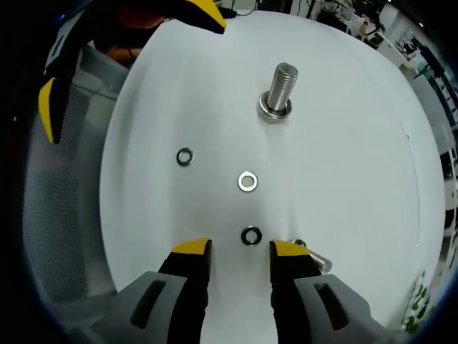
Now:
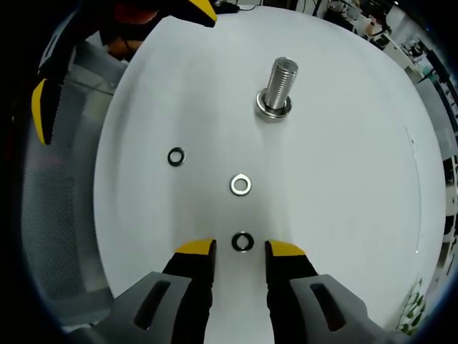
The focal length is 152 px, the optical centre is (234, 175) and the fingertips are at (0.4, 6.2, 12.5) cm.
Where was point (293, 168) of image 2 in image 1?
[296, 165]
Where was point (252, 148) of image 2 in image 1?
[256, 147]
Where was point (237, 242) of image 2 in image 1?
[246, 237]
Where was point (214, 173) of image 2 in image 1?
[221, 171]
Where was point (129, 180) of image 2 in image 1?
[137, 181]
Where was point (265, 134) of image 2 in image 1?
[268, 134]
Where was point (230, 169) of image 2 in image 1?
[236, 167]
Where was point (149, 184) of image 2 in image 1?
[158, 184]
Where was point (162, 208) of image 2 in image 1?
[170, 207]
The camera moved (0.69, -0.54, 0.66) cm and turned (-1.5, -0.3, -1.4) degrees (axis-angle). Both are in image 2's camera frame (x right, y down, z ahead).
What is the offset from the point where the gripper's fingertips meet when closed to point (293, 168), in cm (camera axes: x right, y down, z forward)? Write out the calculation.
In image 1: (296, 165)
Lens distortion: small
Without the rotation = (296, 165) rotated by (1.5, 0.3, 1.4) degrees = (297, 163)
Parallax in y = 163 - 168 = -5 px, too small to triangulate
Depth ≈ 13.6 cm
Right of the camera ≈ 5.6 cm
Down from the camera ≈ -0.7 cm
Offset = (right, down, depth) - fingertips = (5.6, -0.7, 13.6) - (0.4, 6.2, 12.5) = (5.2, -6.9, 1.1) cm
Between the fingers? no
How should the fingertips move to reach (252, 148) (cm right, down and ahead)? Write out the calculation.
In image 1: (256, 147)
Lens distortion: small
Without the rotation = (256, 147) rotated by (1.5, 0.3, 1.4) degrees = (258, 143)
Parallax in x = 258 - 252 = 6 px, too small to triangulate
Depth ≈ 14.0 cm
Right of the camera = (x - centre x) * depth / focal length = (252 - 234) * 14.0 / 152 = 1.7 cm
Down from the camera = (y - centre y) * depth / focal length = (148 - 175) * 14.0 / 152 = -2.5 cm
Offset = (right, down, depth) - fingertips = (1.7, -2.5, 14.0) - (0.4, 6.2, 12.5) = (1.3, -8.7, 1.5) cm
Between the fingers? no
